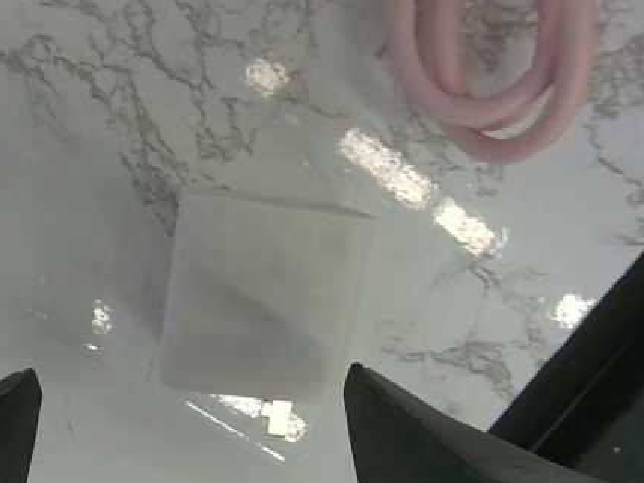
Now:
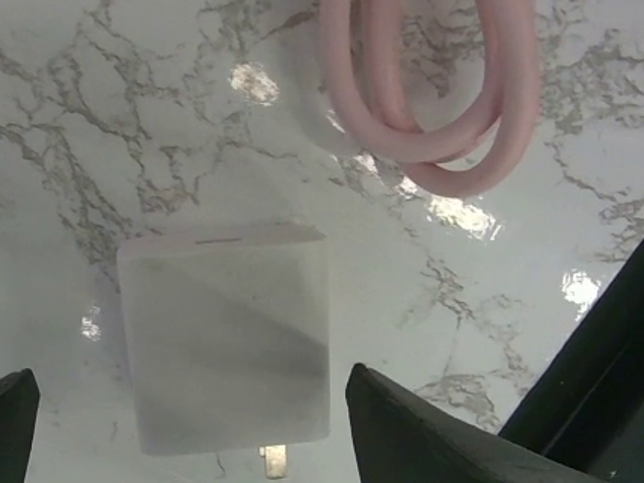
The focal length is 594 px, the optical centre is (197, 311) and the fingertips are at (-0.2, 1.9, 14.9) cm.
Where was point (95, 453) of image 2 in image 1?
[129, 389]
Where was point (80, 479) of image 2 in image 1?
[110, 414]
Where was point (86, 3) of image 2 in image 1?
out of view
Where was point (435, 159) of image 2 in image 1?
[481, 125]
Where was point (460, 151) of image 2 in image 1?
[507, 118]
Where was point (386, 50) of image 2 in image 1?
[448, 20]
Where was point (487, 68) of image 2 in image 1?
[539, 45]
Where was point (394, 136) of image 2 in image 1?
[446, 99]
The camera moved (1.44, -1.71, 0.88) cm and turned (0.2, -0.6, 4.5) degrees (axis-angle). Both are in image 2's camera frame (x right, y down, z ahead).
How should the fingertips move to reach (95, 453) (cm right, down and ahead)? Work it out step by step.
Match in image 1: (129, 389)
Lens distortion: small
Without the rotation = (129, 389) rotated by (-0.2, 0.6, -4.5) degrees = (142, 396)
Disparity in y = 396 - 453 = -57 px
Pixels from centre = 396 - 311 = 85 px
Depth = (focal length · move down - pixels from centre · move ahead) / disparity = (594 · (-1.71) - 85 · 0.88) / (-57) = (-1015.74 - 74.8) / (-57) = -1090.54 / (-57) = 19.1 cm
Right of the camera = (x - centre x) · depth / focal length = (95 - 197) · 19.1 / 594 = -3.3 cm
Down from the camera = (y - centre y) · depth / focal length = (453 - 311) · 19.1 / 594 = 4.6 cm
Offset = (right, down, depth) - fingertips = (-3.3, 4.6, 19.1) - (-0.2, 1.9, 14.9) = (-3.1, 2.7, 4.2) cm
Between the fingers? no
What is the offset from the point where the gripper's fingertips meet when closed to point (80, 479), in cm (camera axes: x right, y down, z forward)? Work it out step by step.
Match in image 1: (110, 414)
Lens distortion: small
Without the rotation = (110, 414) rotated by (-0.2, 0.6, -4.5) degrees = (125, 422)
Disparity in y = 422 - 479 = -57 px
Pixels from centre = 422 - 311 = 111 px
Depth = (focal length · move down - pixels from centre · move ahead) / disparity = (594 · (-1.71) - 111 · 0.88) / (-57) = (-1015.74 - 97.68) / (-57) = -1113.42 / (-57) = 19.5 cm
Right of the camera = (x - centre x) · depth / focal length = (80 - 197) · 19.5 / 594 = -3.8 cm
Down from the camera = (y - centre y) · depth / focal length = (479 - 311) · 19.5 / 594 = 5.5 cm
Offset = (right, down, depth) - fingertips = (-3.8, 5.5, 19.5) - (-0.2, 1.9, 14.9) = (-3.6, 3.6, 4.6) cm
Between the fingers? no
